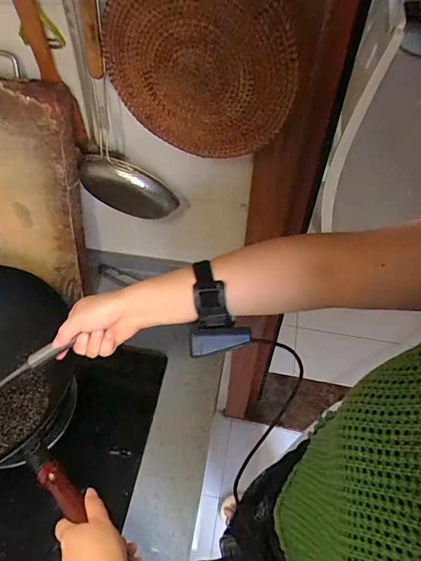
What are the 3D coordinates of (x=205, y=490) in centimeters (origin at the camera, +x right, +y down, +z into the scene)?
(-2.3, 66.1, 128.9)

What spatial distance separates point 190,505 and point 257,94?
22.42 inches

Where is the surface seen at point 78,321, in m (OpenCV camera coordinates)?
(-0.157, 0.048, 0.467)

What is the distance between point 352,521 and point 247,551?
20.7cm

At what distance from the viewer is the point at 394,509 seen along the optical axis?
0.28 metres

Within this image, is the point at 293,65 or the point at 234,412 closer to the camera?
the point at 293,65

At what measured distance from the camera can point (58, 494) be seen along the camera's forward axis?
45.0 centimetres

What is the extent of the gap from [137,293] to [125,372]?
338 mm

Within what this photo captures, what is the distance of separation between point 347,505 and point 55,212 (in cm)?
55.4

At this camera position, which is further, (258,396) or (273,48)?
(258,396)

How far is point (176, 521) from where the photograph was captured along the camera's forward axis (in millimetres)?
596

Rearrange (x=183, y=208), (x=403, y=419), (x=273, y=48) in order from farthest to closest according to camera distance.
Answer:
(x=183, y=208) → (x=273, y=48) → (x=403, y=419)

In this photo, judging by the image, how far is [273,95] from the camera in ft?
1.50

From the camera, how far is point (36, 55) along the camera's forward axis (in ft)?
1.76

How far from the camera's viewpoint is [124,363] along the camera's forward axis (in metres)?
0.75

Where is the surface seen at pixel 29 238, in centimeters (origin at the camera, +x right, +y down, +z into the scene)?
(-31.6, -7.2, 68.2)

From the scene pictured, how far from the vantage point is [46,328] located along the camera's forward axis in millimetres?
720

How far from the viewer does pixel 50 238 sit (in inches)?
26.61

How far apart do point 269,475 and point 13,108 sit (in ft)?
1.92

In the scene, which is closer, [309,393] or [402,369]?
[402,369]

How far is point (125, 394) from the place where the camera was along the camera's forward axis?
74.5cm

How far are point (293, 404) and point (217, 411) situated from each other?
264 mm

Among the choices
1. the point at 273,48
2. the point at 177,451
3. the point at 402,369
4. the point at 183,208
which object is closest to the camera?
the point at 402,369
